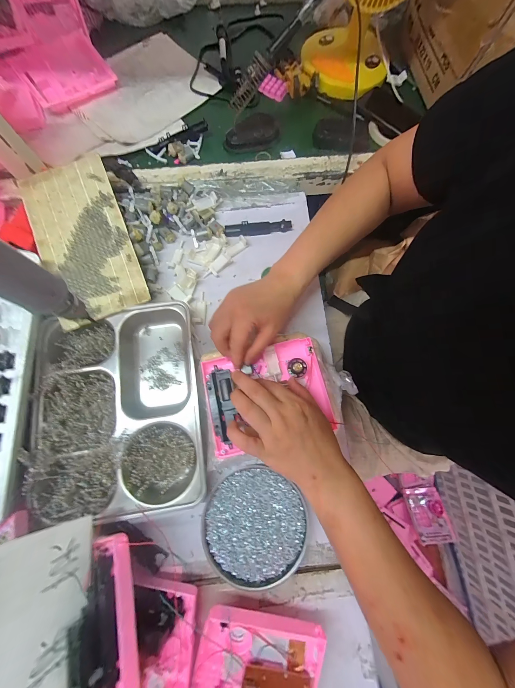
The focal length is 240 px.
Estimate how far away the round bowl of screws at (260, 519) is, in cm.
31.4
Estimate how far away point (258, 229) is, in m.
0.43
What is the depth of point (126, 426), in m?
0.32
